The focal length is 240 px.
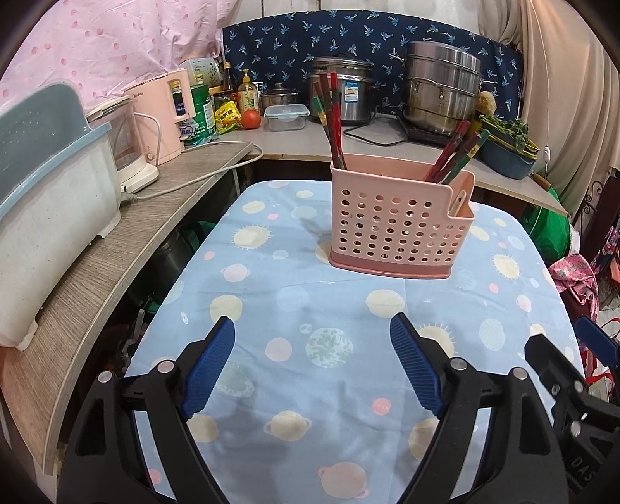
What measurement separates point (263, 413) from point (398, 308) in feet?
0.655

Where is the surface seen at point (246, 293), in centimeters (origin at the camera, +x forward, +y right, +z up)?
(30.7, -8.6, -5.6)

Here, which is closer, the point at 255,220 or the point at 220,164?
the point at 255,220

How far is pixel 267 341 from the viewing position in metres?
0.256

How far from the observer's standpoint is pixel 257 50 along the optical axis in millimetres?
808

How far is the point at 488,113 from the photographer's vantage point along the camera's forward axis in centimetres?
59.7

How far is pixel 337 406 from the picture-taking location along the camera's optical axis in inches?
7.88

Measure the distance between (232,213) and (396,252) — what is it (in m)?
0.314

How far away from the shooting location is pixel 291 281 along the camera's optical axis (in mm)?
321

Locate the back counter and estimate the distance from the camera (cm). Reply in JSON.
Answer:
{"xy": [381, 133], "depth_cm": 72.0}

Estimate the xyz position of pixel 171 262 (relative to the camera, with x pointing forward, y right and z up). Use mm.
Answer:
(501, -333, -26)

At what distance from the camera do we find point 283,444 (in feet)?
0.562

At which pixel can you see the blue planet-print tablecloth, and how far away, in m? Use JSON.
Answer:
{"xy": [295, 295], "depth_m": 0.303}

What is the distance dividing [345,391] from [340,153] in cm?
26.8

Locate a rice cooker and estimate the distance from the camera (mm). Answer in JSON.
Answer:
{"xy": [345, 93], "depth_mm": 674}

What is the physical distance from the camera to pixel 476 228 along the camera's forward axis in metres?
0.395

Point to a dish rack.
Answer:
(47, 217)

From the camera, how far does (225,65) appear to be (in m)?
0.745

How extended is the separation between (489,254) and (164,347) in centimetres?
52.7

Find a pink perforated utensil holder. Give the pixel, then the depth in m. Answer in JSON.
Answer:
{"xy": [395, 229], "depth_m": 0.271}

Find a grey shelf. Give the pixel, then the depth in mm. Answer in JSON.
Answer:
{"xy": [116, 248], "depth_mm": 278}

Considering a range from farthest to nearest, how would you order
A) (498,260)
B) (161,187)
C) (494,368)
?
(161,187) > (498,260) > (494,368)

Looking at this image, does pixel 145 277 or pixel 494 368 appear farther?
pixel 145 277
